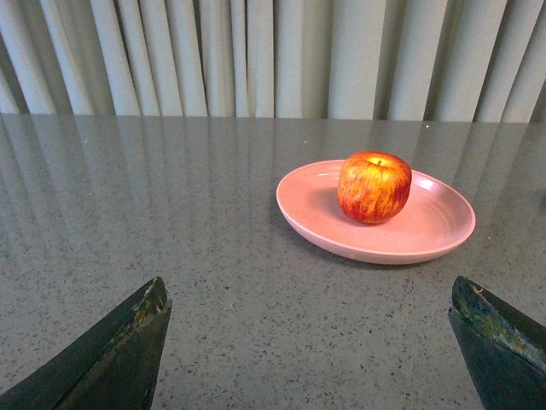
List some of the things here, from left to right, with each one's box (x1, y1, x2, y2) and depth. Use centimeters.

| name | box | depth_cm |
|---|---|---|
| white curtain | [0, 0, 546, 122] | 67.9 |
| pink plate | [276, 160, 476, 264] | 35.3 |
| red apple | [337, 151, 412, 224] | 30.8 |

